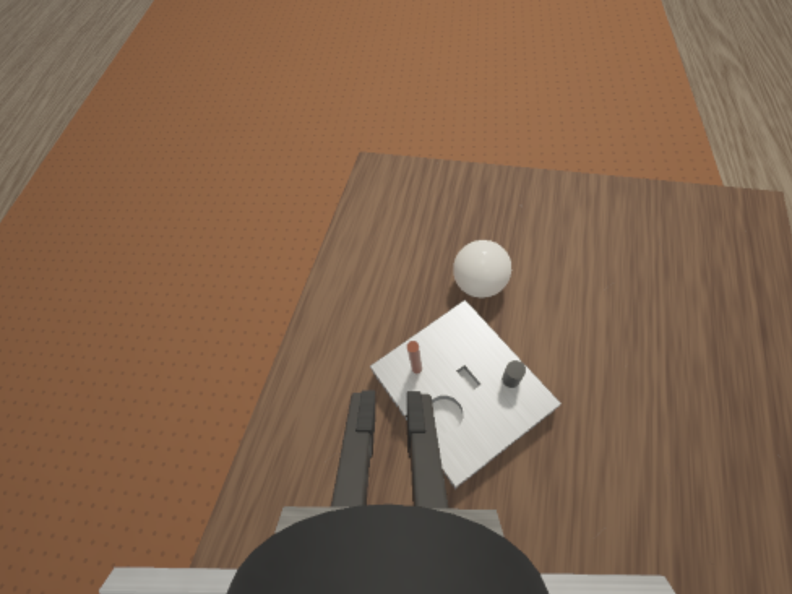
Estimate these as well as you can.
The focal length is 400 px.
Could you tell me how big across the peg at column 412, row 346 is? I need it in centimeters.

0.7 cm

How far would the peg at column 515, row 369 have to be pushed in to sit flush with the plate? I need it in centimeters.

1.8 cm

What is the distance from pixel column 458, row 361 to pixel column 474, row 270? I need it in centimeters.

6.0 cm

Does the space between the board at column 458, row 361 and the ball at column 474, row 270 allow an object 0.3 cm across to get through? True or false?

true

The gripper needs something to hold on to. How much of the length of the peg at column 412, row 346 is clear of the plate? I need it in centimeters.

3.8 cm

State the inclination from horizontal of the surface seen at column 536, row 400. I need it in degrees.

0 degrees

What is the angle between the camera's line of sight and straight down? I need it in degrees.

30 degrees

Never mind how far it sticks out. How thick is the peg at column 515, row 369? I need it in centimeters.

1.1 cm

